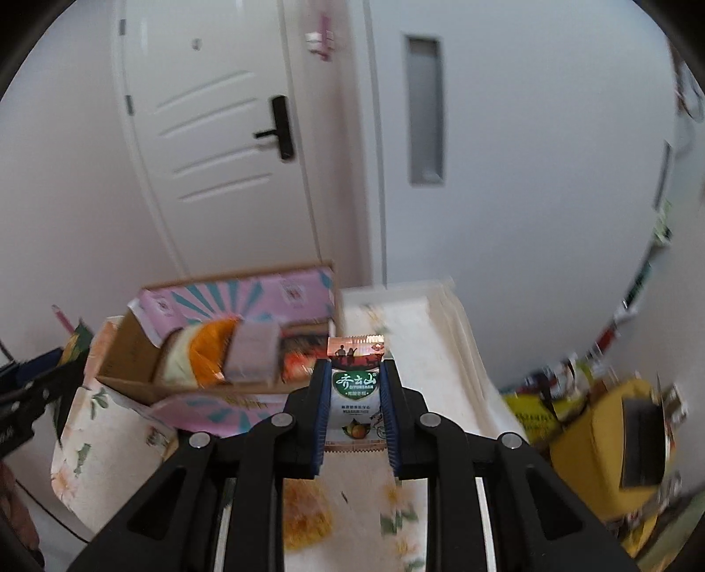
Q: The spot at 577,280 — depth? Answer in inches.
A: 17.6
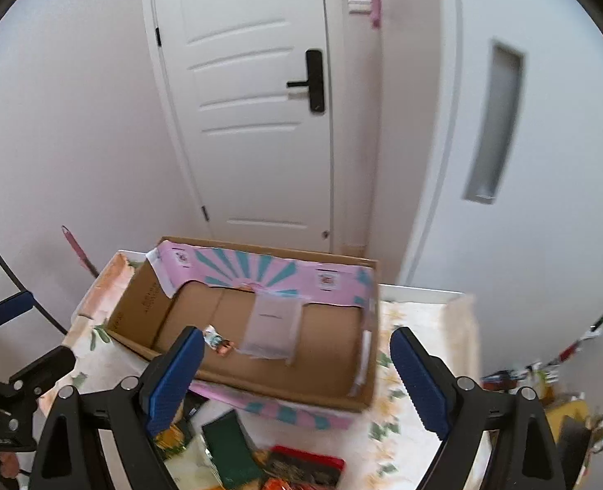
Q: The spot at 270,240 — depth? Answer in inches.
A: 58.8
